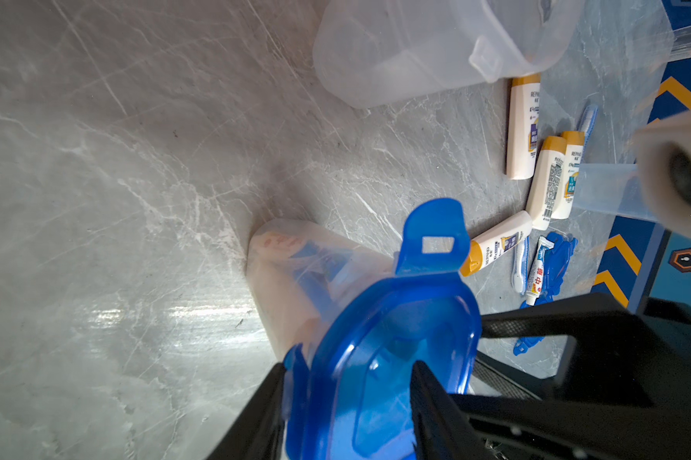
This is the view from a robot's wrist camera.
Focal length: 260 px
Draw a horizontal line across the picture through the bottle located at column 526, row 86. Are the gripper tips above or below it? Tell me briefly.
The gripper tips appear below the bottle located at column 526, row 86 in the picture.
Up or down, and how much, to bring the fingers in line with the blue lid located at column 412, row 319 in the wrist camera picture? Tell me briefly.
That's 2.2 centimetres up, gripper frame.
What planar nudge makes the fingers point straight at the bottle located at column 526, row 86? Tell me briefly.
The offset is 19.6 centimetres to the right and 9.0 centimetres up.
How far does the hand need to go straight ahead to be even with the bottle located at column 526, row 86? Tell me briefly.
26.4 centimetres forward.
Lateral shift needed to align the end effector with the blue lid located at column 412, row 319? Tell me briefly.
2.1 centimetres to the right, approximately.
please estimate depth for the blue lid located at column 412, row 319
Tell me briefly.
Depth: 8.9 centimetres.
